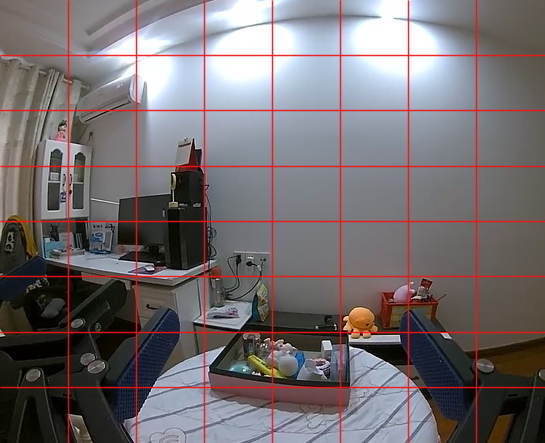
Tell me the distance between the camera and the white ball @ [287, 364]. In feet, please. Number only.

1.6

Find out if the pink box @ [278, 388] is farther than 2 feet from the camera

Nope

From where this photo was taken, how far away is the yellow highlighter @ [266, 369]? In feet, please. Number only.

1.6

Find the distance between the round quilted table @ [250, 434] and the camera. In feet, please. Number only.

1.1

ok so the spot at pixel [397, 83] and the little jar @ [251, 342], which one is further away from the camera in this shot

spot at pixel [397, 83]

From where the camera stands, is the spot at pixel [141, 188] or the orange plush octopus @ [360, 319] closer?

orange plush octopus @ [360, 319]

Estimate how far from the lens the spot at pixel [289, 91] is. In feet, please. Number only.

5.4

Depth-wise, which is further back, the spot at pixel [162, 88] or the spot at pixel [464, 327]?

spot at pixel [162, 88]

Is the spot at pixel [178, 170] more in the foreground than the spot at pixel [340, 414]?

Nope

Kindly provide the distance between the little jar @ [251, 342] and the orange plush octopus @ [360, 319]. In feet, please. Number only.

2.9

